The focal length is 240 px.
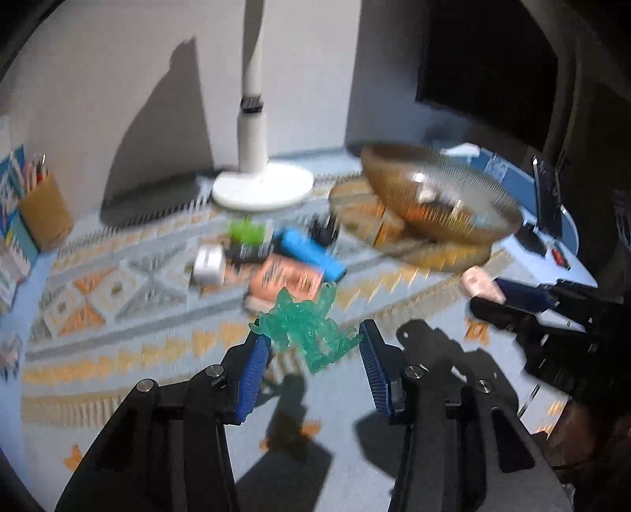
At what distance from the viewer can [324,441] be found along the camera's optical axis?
131 mm

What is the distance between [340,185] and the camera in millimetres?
388

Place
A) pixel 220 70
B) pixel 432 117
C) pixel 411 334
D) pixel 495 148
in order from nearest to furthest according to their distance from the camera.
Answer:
pixel 411 334 < pixel 220 70 < pixel 432 117 < pixel 495 148

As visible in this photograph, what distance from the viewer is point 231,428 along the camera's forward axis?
0.13 m

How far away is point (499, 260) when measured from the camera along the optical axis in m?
0.28

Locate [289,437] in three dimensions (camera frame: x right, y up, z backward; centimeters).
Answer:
(-1.6, -11.8, -13.2)

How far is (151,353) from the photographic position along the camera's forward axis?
0.537ft

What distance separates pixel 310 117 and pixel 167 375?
17.97 inches

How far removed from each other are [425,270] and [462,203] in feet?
0.77

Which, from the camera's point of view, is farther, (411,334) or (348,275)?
(348,275)

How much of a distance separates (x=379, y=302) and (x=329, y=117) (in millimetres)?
380

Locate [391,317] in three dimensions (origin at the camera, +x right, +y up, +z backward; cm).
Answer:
(7.2, -4.9, -20.9)

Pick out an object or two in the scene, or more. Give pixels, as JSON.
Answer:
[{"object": "pen holder", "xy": [45, 217]}, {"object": "amber ribbed glass bowl", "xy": [438, 197]}]

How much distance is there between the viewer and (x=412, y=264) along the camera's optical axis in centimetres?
26.1

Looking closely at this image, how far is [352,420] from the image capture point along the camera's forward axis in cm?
14.3

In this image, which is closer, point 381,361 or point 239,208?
point 381,361

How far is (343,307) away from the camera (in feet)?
0.70

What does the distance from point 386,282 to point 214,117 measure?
0.37 metres
